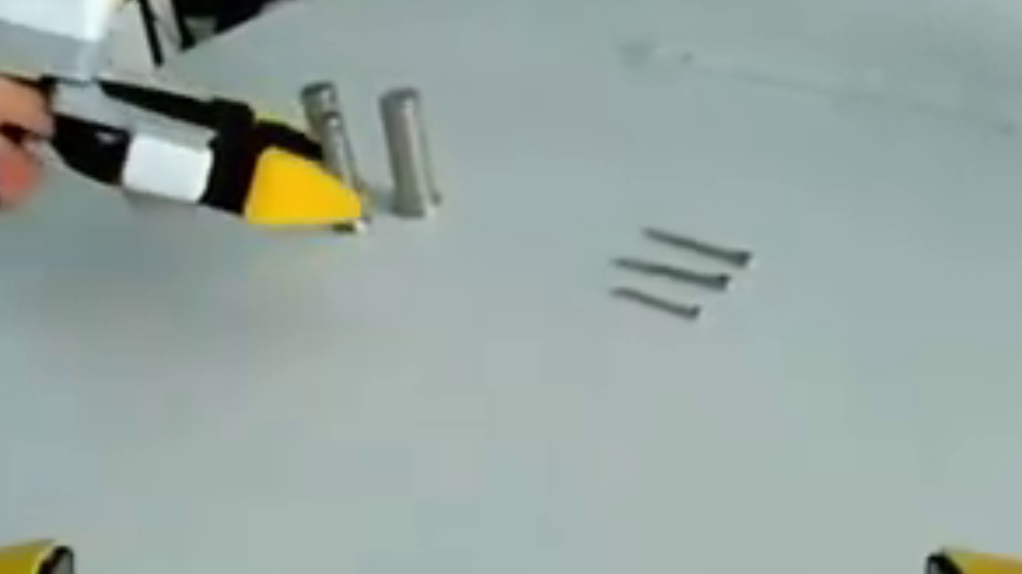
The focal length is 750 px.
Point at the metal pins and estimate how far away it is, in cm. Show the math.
Location: (407, 145)
Endpoints: (402, 88), (416, 220)
Size in pixels = sqrt((416 - 402)**2 + (220 - 88)**2) = 133 px
Physical size ~ 6.9 cm
Distance from the camera = focal length * physical size / size in pixels = 750 * 6.9 / 133 = 38.9 cm
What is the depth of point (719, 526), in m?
0.210
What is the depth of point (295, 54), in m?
0.652
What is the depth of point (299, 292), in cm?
34.2
